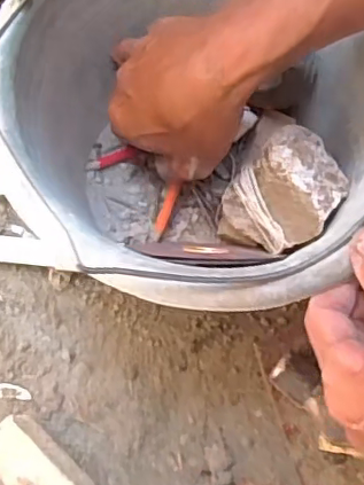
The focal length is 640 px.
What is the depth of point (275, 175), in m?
0.38
